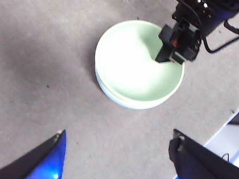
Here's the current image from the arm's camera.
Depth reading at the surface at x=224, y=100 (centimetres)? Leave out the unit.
47.8
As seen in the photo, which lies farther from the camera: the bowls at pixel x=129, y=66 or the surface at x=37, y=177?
bowls at pixel x=129, y=66
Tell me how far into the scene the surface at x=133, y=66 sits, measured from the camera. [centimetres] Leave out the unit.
44.3
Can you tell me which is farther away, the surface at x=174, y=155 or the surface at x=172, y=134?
surface at x=172, y=134
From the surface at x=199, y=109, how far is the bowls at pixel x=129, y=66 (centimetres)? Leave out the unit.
15.0
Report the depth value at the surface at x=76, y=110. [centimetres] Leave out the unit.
44.0
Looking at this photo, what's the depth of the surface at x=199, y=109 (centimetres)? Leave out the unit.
46.7
